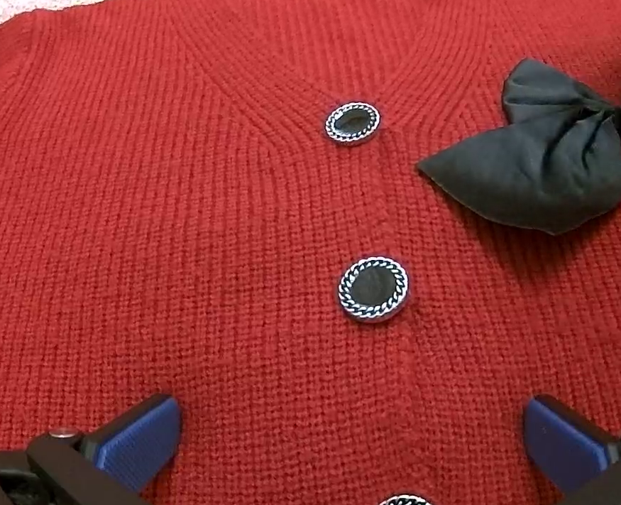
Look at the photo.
closer one? the point at (201,227) / the point at (27,360)
The nearer to the camera, of the point at (201,227) and the point at (27,360), is the point at (27,360).

closer one? the point at (495,14) / the point at (523,243)
The nearer to the camera, of the point at (495,14) and the point at (523,243), is the point at (523,243).

closer one? the point at (418,146) / the point at (436,259)
The nearer to the camera, of the point at (418,146) and the point at (436,259), is the point at (436,259).

For this image, is the point at (17,270) less than 13 cm away from the camera? True or false?
False.

How far is the point at (523,243) away from the point at (17,270)? Report lengths in cm.
Between the point at (523,243) and the point at (17,270), the distance is 17.5 cm.

